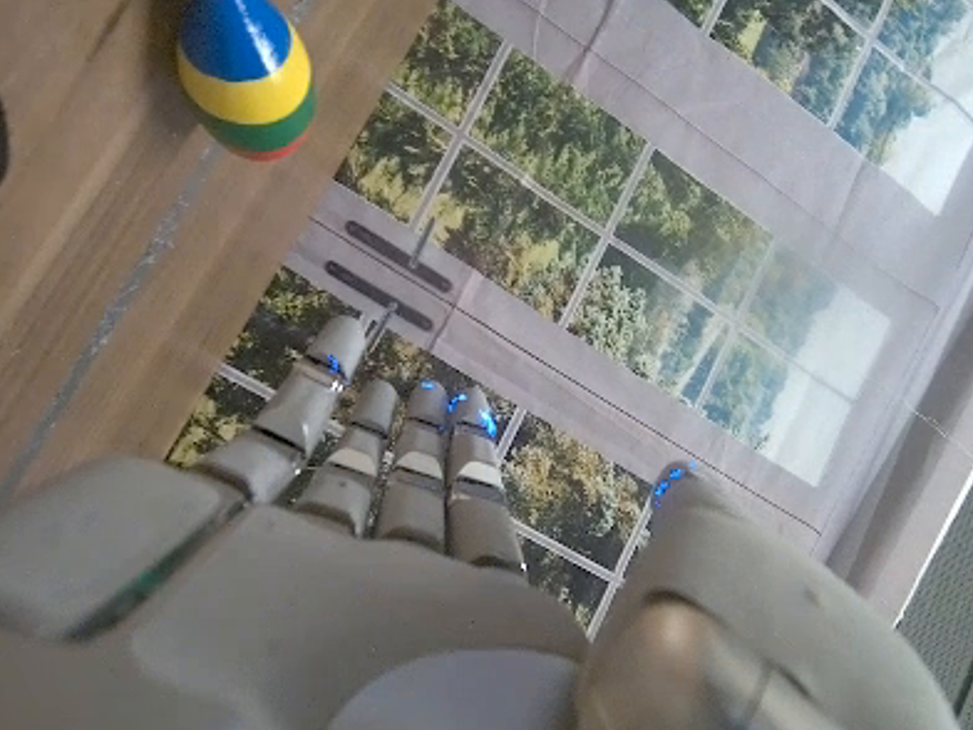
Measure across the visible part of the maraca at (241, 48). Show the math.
Real size: about 5.1 cm
Edge pixels: (181, 82), (290, 22)
Size in pixels = sqrt((290 - 181)^2 + (82 - 22)^2) = 124 px
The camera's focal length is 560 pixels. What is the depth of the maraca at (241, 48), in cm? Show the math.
Distance from the camera = focal length * real size / size in pixels = 560 * 5.1 / 124 = 23.0 cm
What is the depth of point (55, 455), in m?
0.338
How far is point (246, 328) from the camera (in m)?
0.573
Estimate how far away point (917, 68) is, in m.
0.733
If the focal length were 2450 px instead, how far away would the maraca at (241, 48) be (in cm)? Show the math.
Distance from the camera = focal length * real size / size in pixels = 2450 * 5.1 / 124 = 100.8 cm
